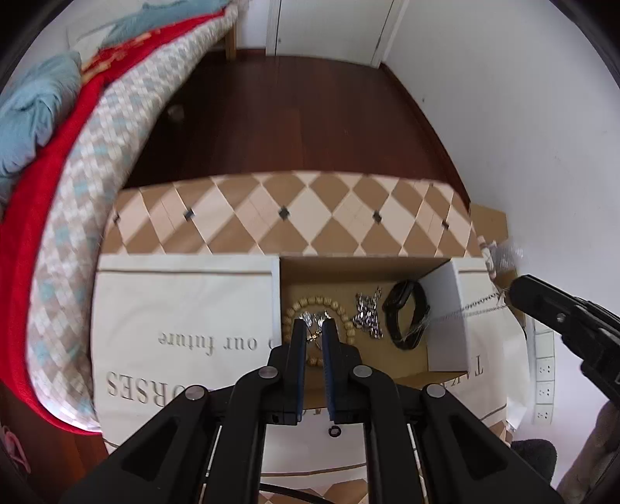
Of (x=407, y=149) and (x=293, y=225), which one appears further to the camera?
(x=407, y=149)

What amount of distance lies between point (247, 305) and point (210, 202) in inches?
5.47

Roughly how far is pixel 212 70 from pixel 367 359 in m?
1.870

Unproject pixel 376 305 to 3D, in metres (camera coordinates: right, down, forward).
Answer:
(0.073, 0.047, 0.258)

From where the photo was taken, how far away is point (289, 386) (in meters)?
0.077

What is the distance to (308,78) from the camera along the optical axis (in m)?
1.195

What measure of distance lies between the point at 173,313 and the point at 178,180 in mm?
780

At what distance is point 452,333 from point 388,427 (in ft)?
0.648

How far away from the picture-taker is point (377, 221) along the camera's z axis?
0.299 meters

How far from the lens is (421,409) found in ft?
0.207

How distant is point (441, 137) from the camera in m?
1.011

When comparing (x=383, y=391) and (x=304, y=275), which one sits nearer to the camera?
(x=383, y=391)

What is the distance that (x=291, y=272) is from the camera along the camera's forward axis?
0.724ft

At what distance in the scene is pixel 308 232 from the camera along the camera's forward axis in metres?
0.279

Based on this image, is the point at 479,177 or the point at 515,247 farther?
the point at 479,177

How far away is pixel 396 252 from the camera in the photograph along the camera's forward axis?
11.31 inches

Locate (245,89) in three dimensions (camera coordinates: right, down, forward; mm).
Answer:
(-385, -1006, 1069)
